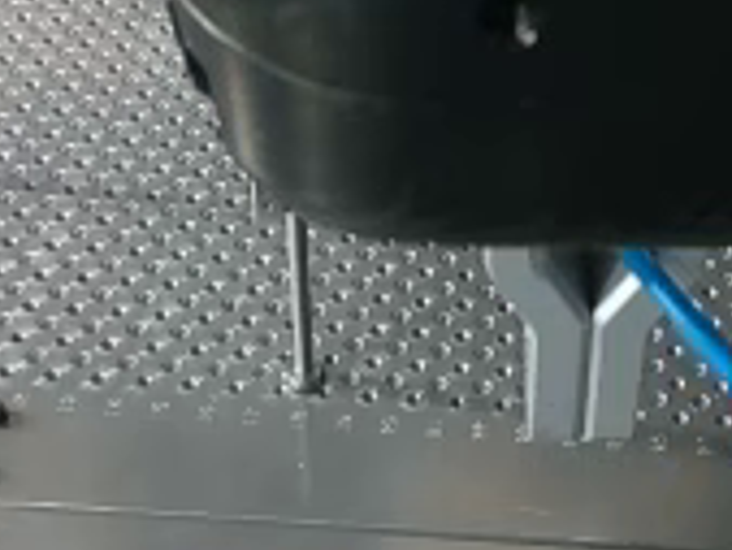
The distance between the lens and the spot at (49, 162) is 69.5 centimeters.
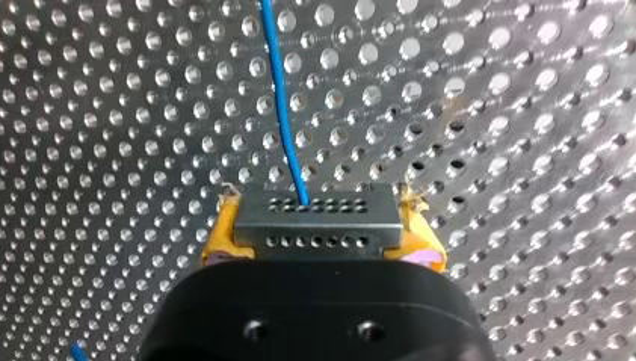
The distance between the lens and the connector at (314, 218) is 12.1 centimeters.
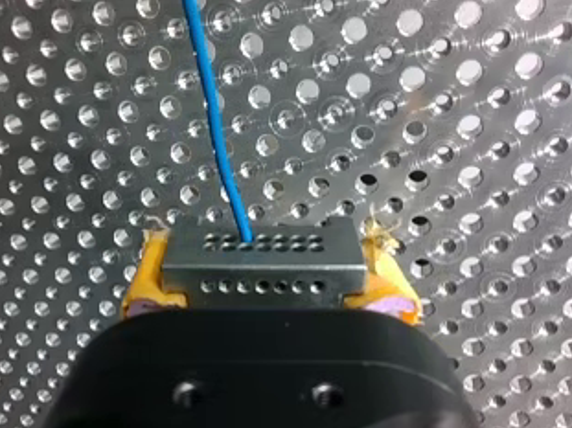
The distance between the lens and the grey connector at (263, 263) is 11.8 centimeters.
